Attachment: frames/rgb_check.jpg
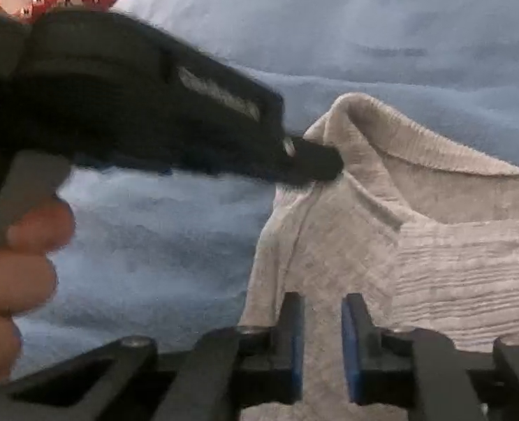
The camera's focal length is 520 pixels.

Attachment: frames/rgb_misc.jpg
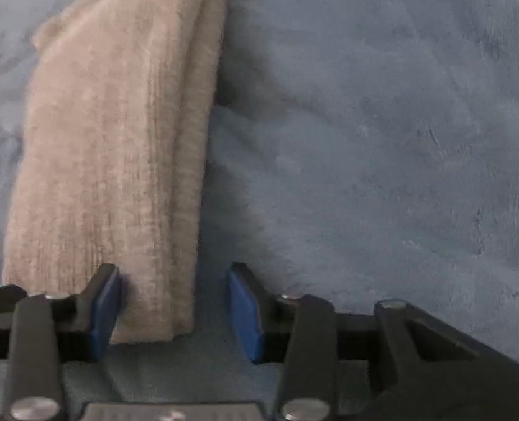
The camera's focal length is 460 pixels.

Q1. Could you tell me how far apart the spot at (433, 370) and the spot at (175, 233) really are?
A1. around 3.0 inches

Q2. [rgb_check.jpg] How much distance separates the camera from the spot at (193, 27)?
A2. around 15.8 inches

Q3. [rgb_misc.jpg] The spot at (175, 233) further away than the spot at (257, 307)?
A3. yep

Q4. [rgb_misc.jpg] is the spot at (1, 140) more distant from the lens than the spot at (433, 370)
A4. yep

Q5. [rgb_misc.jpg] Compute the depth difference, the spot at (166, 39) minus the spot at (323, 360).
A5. around 2.4 inches

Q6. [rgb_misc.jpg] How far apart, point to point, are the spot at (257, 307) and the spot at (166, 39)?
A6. around 3.4 inches

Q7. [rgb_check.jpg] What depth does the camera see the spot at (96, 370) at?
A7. around 3.3 inches

